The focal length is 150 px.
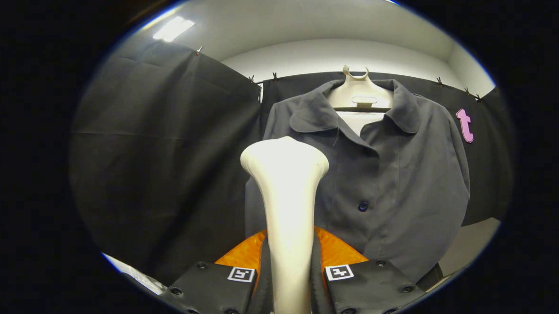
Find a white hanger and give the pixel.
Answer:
(358, 91)

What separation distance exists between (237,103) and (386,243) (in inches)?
48.76

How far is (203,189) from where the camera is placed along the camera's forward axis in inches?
28.52

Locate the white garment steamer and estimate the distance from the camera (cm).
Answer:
(287, 197), 11.6 cm

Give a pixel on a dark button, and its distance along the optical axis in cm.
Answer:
(362, 206), 20.5 cm

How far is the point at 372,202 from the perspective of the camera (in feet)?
0.65

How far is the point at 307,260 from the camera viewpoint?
0.280ft

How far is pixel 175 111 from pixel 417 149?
0.90 metres

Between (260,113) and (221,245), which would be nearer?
(221,245)

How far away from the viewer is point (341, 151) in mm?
244

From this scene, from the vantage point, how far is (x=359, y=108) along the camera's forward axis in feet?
0.89

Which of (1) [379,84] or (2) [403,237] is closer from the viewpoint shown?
(2) [403,237]

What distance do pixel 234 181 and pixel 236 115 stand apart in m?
0.55

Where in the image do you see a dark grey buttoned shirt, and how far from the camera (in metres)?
(401, 179), 0.188 metres

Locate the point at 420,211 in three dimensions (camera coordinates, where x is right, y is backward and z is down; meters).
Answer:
(0.227, -0.156, 0.098)

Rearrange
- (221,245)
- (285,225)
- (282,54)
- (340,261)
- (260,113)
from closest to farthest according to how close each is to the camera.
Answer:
(340,261), (285,225), (221,245), (260,113), (282,54)

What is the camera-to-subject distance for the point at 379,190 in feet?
0.66

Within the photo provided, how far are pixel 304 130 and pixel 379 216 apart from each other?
0.22m

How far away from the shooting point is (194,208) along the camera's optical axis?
2.134 feet

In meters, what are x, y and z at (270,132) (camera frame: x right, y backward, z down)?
(-0.020, -0.330, -0.062)

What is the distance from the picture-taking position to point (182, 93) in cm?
63.3
